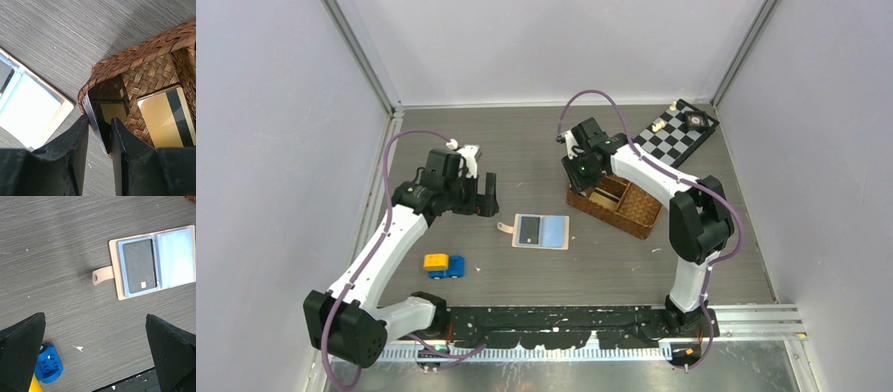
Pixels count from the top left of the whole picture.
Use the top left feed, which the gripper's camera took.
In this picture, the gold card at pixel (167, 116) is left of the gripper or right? Looks like right.
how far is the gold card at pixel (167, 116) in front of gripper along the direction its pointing 3.8 cm ahead.
